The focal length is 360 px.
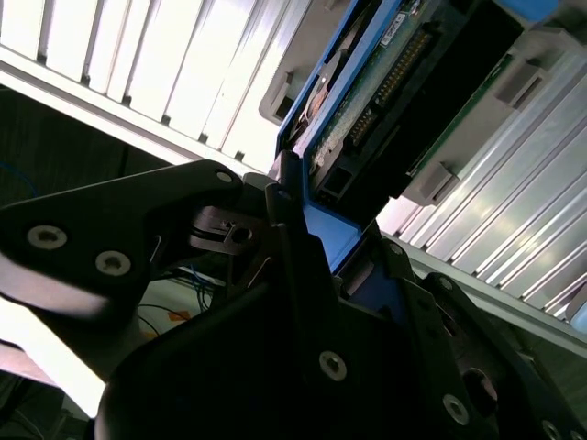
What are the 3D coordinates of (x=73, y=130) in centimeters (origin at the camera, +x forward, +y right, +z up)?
(121.8, -74.2, 29.7)

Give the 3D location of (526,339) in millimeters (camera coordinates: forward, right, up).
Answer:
(1682, 1096, -569)

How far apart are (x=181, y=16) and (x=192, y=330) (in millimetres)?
320

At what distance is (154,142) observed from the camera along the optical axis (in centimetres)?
36.7

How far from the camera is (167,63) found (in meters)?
0.330

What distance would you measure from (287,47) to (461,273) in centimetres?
33.0

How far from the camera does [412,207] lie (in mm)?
399

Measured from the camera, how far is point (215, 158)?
14.77 inches

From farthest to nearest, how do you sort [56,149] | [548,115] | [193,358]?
1. [56,149]
2. [548,115]
3. [193,358]

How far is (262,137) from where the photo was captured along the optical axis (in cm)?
36.4

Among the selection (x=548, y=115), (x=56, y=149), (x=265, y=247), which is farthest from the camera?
(x=56, y=149)

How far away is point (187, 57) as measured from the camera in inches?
12.85

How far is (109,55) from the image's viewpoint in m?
0.327

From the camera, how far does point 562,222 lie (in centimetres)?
40.3

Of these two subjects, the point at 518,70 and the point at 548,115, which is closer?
the point at 518,70

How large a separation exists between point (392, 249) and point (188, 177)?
7.2 cm

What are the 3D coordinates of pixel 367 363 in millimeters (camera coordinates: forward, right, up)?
(78, 16, -31)

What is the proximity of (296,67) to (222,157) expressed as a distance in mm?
117

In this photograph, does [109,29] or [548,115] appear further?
[548,115]

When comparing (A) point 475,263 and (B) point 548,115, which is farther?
(A) point 475,263

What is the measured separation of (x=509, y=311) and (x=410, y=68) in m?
0.479

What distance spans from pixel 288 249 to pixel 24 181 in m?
1.597

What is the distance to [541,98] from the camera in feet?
1.099
